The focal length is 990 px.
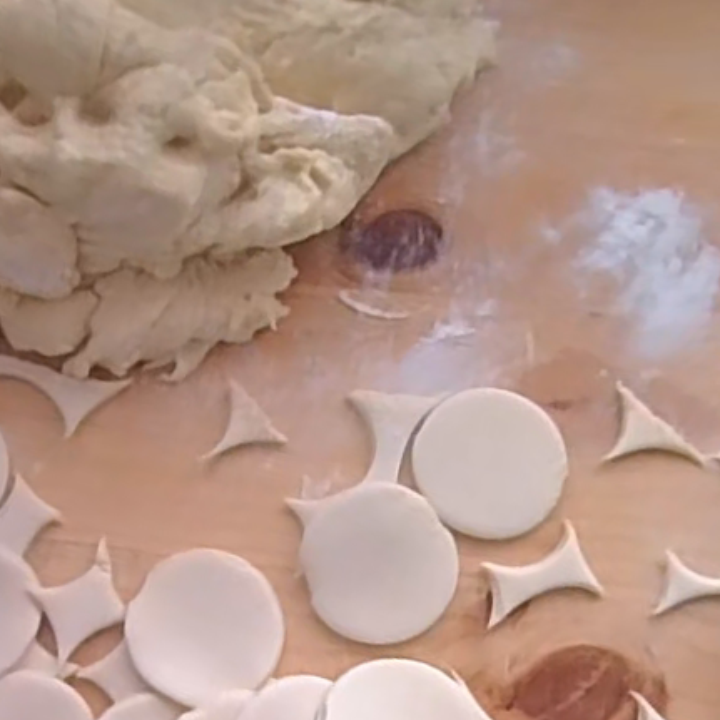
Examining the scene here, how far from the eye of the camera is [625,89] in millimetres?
548

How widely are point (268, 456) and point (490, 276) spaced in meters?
0.146

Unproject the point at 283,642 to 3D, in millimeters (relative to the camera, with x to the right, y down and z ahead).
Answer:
(-36, 129, 448)

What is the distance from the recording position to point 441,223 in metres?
0.522

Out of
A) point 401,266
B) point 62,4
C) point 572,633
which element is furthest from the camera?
point 401,266

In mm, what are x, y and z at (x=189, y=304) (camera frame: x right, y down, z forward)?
(-82, -26, 469)

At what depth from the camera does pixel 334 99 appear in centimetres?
48.9

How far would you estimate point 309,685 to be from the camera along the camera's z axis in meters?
0.432

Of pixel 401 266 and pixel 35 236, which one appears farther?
pixel 401 266

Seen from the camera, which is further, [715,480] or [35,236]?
[715,480]

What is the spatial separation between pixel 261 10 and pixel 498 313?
0.610 feet

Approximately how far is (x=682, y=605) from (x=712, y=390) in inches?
4.17

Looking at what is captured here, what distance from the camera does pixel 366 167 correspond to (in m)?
0.467

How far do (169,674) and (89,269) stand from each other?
18.8cm

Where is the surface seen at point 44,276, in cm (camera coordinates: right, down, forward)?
(-14.5, -3.8, 44.9)

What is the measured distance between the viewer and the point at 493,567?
46.4 centimetres

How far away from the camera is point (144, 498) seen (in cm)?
47.4

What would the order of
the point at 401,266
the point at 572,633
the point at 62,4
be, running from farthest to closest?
1. the point at 401,266
2. the point at 572,633
3. the point at 62,4

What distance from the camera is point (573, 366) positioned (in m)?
0.499

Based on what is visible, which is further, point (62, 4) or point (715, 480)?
point (715, 480)

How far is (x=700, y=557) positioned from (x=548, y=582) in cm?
7.1

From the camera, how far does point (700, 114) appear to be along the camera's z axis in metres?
0.546
